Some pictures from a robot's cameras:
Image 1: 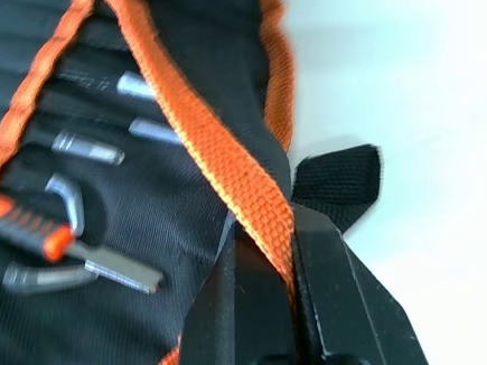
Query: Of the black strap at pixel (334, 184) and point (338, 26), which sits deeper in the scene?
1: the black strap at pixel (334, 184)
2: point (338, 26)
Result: 2: point (338, 26)
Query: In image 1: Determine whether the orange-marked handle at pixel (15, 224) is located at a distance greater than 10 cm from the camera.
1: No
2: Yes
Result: 2: Yes
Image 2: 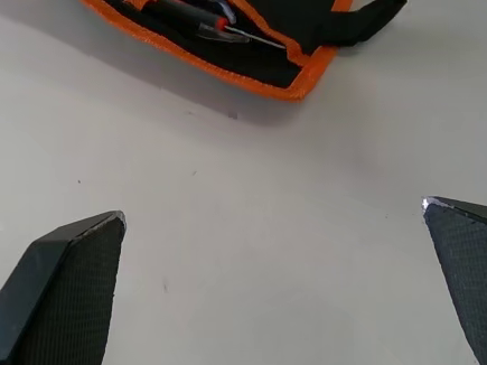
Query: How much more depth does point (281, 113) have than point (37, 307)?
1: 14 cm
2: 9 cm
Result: 1: 14 cm
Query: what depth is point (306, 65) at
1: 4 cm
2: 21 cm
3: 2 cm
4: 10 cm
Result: 2: 21 cm
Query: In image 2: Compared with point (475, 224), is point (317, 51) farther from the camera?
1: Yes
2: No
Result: 1: Yes
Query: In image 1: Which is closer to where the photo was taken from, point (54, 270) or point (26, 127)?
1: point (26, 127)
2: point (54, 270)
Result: 2: point (54, 270)
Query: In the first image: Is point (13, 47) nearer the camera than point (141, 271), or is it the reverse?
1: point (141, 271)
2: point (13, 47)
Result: 1: point (141, 271)
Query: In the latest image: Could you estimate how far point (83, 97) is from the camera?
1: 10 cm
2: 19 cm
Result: 2: 19 cm
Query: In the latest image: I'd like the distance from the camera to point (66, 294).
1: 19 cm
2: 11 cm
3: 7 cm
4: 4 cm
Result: 3: 7 cm
